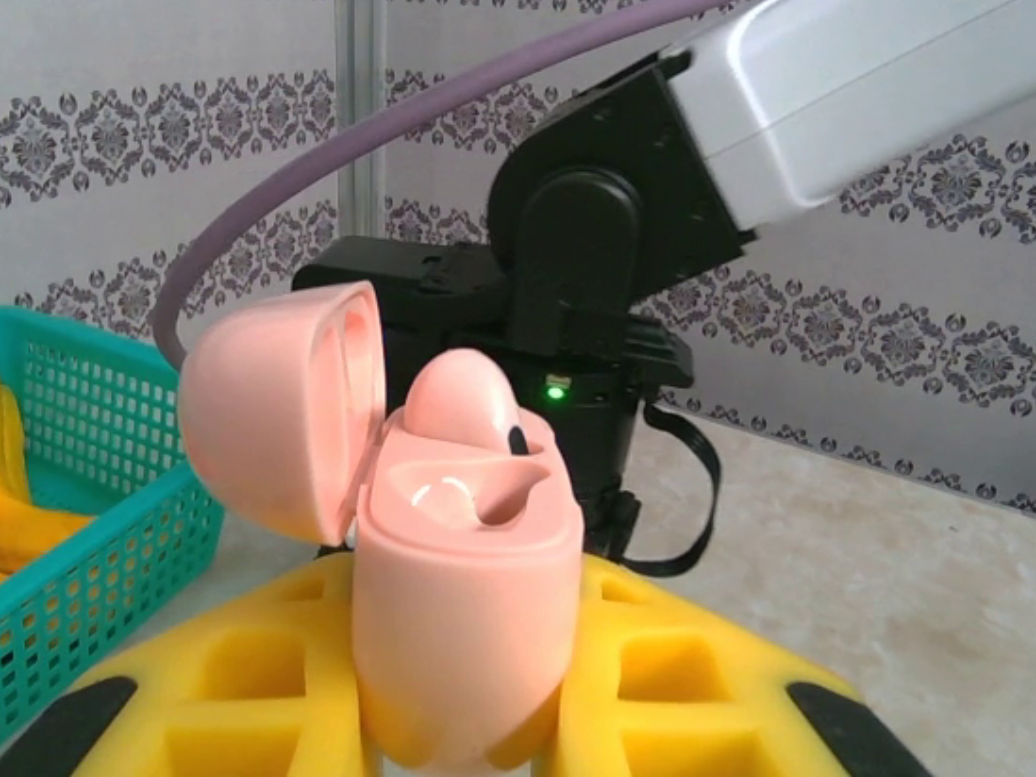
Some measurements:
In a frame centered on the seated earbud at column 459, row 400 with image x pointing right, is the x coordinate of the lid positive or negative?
Negative
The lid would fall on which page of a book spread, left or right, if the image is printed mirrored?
Right
